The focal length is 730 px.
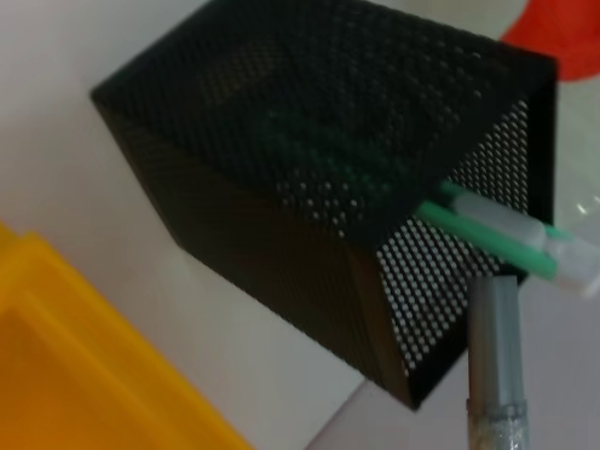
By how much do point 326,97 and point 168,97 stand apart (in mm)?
46

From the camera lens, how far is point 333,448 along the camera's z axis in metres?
0.39

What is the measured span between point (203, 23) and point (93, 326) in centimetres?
11.3

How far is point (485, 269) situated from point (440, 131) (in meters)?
0.07

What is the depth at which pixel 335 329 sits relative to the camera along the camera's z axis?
19.9cm

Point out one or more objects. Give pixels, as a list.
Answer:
- grey shaft [496,426]
- mesh box [322,173]

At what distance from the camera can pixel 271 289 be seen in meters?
0.22

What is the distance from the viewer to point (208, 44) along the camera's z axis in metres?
0.22

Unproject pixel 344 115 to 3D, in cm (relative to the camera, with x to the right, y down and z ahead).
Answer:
(1.1, -2.7, 18.1)

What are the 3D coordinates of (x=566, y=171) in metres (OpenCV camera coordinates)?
(0.141, -0.029, 0.389)

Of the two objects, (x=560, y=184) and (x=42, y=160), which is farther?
(x=560, y=184)

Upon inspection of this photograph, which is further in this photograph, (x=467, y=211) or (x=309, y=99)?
(x=467, y=211)

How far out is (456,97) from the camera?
175mm

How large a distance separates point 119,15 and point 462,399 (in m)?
0.27

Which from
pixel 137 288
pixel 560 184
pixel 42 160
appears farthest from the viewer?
pixel 560 184

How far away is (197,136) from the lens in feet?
0.62

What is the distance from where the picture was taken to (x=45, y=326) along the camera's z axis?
152mm

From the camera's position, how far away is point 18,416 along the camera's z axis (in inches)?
9.52
